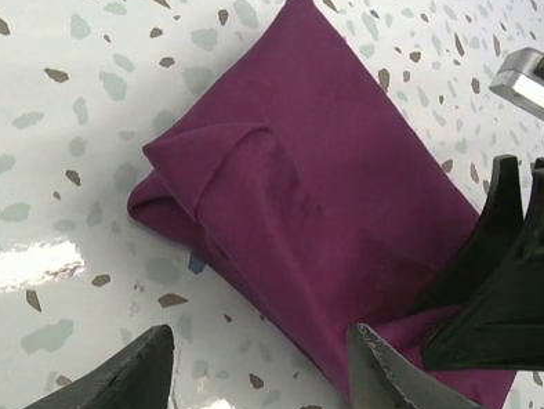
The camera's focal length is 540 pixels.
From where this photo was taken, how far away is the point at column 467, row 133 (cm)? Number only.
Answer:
52.9
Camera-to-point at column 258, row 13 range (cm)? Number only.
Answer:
41.2
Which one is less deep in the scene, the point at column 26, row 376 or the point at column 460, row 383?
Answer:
point at column 26, row 376
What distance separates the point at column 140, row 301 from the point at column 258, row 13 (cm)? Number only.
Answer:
23.4
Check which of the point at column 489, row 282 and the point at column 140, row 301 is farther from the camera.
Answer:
point at column 140, row 301
